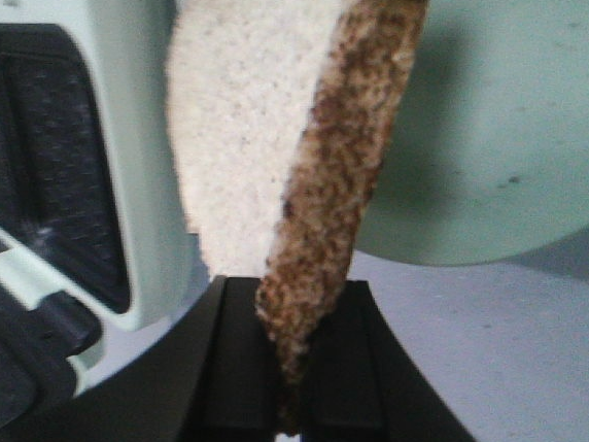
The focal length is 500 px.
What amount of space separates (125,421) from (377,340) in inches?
1.71

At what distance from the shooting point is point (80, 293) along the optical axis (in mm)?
285

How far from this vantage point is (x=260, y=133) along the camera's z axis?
133 millimetres

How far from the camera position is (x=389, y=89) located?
8.3 centimetres

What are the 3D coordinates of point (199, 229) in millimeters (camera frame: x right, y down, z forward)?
(-30, 3, 159)

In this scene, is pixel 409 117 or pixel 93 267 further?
pixel 93 267

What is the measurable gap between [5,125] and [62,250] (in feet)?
0.266

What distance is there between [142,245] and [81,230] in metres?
0.056

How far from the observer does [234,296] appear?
0.105m

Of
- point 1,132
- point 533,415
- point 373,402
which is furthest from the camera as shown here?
point 1,132

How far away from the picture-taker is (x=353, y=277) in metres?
0.217

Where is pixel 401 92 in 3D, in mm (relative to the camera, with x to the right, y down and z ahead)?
(18, -22, 84)

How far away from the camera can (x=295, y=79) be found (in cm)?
12.1

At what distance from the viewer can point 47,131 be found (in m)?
0.263

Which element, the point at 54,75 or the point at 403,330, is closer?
the point at 403,330

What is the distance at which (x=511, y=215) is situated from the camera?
155mm

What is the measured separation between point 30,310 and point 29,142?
3.94 inches

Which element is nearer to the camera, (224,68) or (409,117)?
(224,68)

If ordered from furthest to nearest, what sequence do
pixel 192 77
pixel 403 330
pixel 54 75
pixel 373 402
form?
pixel 54 75 > pixel 403 330 > pixel 192 77 > pixel 373 402

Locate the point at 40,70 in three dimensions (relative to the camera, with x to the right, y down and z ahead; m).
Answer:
(-0.123, -0.073, 0.243)

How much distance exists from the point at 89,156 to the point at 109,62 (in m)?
0.052

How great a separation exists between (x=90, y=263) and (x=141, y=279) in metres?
0.052

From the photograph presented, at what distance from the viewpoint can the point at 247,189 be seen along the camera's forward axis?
0.139 metres
